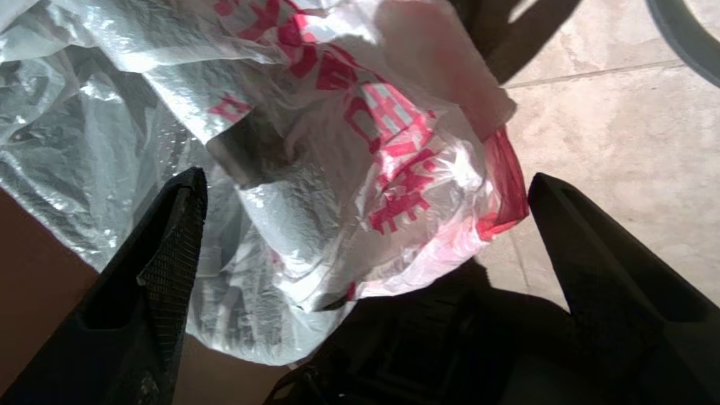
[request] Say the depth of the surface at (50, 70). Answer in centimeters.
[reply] 26.4
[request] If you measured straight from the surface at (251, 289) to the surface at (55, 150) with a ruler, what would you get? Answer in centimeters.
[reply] 16.2
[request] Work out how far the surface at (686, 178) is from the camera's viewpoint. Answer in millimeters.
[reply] 370
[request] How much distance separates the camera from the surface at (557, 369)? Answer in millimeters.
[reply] 550
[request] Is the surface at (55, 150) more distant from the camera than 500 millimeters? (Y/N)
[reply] N.
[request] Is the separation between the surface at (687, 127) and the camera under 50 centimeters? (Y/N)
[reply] Y.
